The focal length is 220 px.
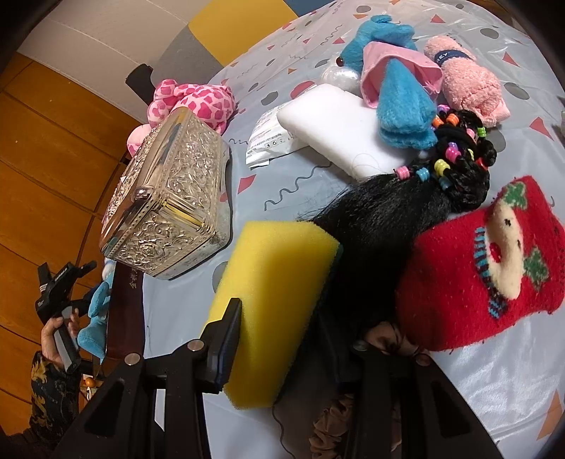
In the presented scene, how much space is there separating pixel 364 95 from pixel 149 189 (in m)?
0.16

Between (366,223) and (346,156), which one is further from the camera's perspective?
(346,156)

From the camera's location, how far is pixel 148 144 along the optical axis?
0.536ft

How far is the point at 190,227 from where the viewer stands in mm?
164

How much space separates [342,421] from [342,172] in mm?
157

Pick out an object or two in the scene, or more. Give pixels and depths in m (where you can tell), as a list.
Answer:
- yellow sponge (279, 311): 0.095 m
- tabletop (494, 381)

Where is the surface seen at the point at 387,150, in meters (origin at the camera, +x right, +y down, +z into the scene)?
(0.065, -0.056, 0.106)

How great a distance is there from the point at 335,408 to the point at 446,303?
0.220 feet

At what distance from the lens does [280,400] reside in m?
0.11

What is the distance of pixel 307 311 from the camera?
9.7 cm

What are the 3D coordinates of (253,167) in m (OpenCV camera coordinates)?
(-0.027, -0.086, 0.224)

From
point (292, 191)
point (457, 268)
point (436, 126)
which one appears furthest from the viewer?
point (292, 191)

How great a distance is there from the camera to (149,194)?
131mm

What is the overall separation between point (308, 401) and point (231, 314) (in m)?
0.07

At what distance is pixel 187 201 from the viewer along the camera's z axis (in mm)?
159

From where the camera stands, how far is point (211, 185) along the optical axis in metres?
0.20

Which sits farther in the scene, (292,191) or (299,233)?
(292,191)

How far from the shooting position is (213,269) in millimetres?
196
